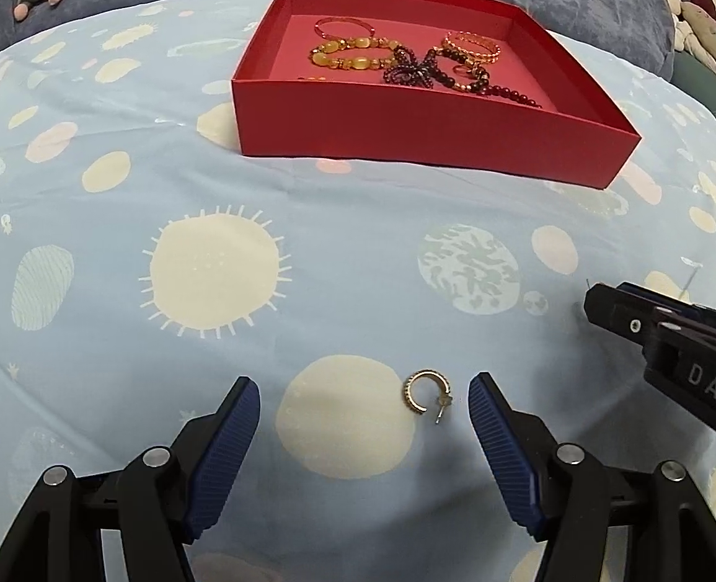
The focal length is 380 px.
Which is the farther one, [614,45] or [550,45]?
[614,45]

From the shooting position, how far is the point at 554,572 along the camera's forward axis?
0.140 ft

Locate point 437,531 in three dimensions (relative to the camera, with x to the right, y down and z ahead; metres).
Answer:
(0.028, 0.085, 0.114)

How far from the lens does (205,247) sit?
0.16 m

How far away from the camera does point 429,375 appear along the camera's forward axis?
0.470 feet

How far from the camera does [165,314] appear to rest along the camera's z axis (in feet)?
0.47

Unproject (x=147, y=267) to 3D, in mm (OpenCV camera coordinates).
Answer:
(-95, -10, 154)

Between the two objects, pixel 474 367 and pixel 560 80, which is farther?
pixel 560 80

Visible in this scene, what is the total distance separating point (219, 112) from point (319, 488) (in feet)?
0.72

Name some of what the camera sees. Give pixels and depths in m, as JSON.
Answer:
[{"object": "planet-print sheet", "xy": [113, 260], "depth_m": 0.154}]

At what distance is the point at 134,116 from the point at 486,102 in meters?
0.22

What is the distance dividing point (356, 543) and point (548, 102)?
1.108 feet

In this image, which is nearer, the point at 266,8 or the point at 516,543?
the point at 516,543

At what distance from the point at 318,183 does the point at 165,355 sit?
11.1 cm

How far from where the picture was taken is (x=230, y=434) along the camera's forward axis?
0.302ft

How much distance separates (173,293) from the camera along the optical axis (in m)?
0.15

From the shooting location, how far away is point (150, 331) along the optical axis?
0.14 m

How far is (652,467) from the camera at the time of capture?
126 mm
